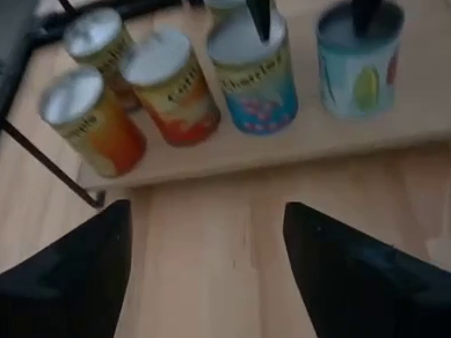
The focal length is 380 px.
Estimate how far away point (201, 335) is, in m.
0.326
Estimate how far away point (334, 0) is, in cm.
50.5
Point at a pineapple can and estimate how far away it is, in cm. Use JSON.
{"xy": [358, 59], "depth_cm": 28.9}
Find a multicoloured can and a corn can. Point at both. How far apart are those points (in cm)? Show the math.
Multicoloured can: at (82, 112), depth ≈ 32.6 cm
Corn can: at (160, 66), depth ≈ 32.7 cm
Offset across the image ≈ 7.9 cm
Depth offset = 32.7 - 32.6 = 0.1 cm
Total distance = √(offset across the image² + depth offset²) = √(7.9² + 0.1²) = 7.9 cm
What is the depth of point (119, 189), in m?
0.451
